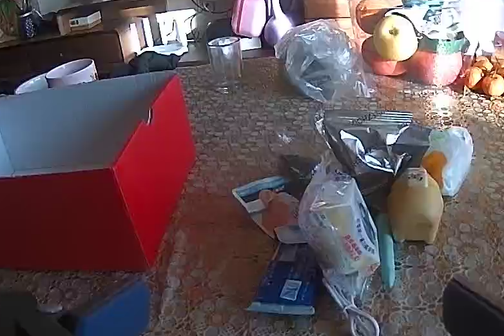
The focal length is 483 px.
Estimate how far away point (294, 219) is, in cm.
43.2
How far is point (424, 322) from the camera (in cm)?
33.3
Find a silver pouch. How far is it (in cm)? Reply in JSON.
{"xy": [365, 148], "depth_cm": 45.8}
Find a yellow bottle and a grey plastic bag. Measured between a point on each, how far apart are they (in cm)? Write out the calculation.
Yellow bottle: at (417, 206), depth ≈ 39.3 cm
Grey plastic bag: at (320, 61), depth ≈ 67.0 cm
Difference across the image ≈ 19.6 cm
Depth difference = 67.0 - 39.3 = 27.7 cm
Total distance = √(difference across the image² + depth difference²) = √(19.6² + 27.7²) = 33.9 cm
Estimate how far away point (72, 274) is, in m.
0.41
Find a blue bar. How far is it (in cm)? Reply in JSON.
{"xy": [287, 287], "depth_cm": 35.9}
